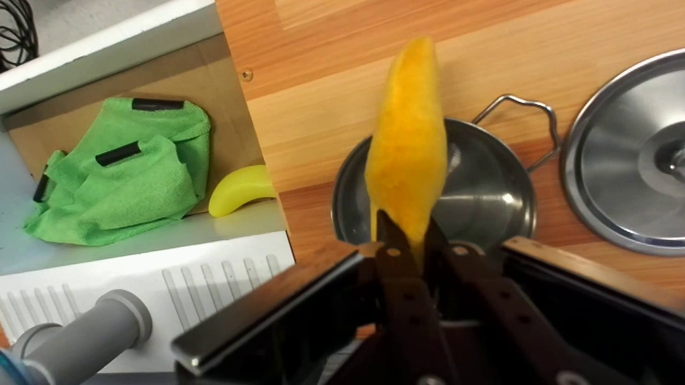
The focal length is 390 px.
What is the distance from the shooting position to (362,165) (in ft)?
0.694

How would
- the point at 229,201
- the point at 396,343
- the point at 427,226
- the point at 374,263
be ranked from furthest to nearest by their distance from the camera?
the point at 229,201, the point at 427,226, the point at 374,263, the point at 396,343

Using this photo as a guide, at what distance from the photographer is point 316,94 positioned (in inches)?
8.92

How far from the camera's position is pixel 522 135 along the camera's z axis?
20.2cm

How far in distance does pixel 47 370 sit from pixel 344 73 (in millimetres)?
261

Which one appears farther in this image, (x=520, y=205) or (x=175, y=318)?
(x=175, y=318)

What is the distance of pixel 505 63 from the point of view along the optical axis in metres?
0.196

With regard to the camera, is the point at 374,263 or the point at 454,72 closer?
the point at 374,263

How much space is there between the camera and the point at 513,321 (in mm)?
88

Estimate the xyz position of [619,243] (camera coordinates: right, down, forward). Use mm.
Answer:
(140, 25, 199)

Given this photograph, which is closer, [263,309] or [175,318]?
[263,309]

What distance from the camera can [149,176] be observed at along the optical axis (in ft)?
1.075

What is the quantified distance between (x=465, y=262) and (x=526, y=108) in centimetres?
11.4

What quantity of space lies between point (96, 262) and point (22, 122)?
0.197m

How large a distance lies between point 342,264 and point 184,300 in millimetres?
228

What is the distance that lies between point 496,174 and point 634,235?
0.076 m

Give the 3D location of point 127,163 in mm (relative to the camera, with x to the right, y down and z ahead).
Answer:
(-198, -28, 362)

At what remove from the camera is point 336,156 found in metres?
0.234

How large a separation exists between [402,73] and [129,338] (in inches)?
11.25

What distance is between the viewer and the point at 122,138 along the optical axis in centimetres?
36.8

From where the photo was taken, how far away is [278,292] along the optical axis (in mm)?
106

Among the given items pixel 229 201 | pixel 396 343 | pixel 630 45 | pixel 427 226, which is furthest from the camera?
pixel 229 201

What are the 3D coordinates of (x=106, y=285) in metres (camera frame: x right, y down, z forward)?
(-0.192, 0.076, 0.320)
